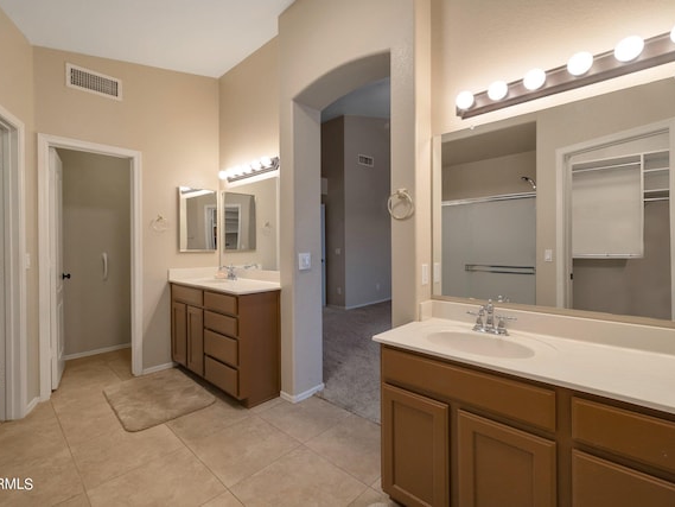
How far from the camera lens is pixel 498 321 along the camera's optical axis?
1.58 metres

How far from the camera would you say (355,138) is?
6035mm

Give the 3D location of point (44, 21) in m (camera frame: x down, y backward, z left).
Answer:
(-1.68, -2.22, 2.13)

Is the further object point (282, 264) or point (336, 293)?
point (336, 293)

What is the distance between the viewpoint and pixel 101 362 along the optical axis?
3281mm

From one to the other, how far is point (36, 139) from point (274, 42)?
2099 mm

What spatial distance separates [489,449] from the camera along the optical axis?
1178 mm

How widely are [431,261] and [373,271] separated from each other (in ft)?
14.9

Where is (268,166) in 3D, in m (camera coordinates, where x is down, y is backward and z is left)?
(-0.79, -2.85, 0.63)

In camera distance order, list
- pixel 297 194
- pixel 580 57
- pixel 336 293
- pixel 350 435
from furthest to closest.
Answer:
pixel 336 293, pixel 297 194, pixel 350 435, pixel 580 57

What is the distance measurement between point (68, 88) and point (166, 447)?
116 inches

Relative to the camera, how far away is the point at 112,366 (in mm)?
3188

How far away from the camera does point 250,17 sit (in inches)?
97.0

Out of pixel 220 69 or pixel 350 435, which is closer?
pixel 350 435

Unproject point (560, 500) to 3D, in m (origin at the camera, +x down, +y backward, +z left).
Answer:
(0.80, -1.04, -0.72)

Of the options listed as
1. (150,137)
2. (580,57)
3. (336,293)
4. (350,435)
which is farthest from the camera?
(336,293)

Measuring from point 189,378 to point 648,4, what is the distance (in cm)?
375

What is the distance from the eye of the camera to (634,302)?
1.32 m

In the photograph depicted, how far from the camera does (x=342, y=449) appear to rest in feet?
6.29

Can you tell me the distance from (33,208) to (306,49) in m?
2.41

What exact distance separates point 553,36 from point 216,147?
3048 millimetres

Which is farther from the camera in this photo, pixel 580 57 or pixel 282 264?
pixel 282 264

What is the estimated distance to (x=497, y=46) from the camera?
5.31 ft
